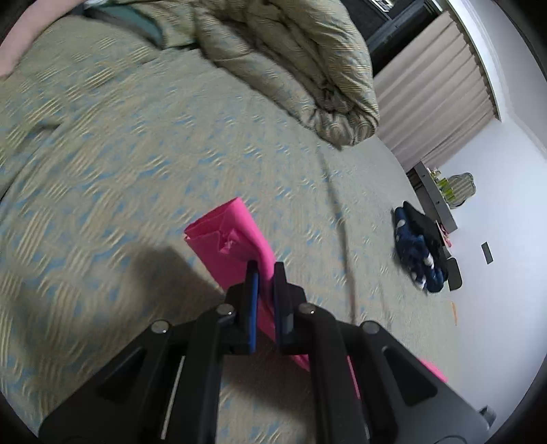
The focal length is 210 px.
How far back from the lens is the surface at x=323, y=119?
Approximately 21.7 in.
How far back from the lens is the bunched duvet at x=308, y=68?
Approximately 18.8 in.
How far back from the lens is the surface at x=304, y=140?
Approximately 19.7 in.
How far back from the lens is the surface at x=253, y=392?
Approximately 6.3 in.
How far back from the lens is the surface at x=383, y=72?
Approximately 57.7 in.
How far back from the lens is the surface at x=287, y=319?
Approximately 2.9 in.
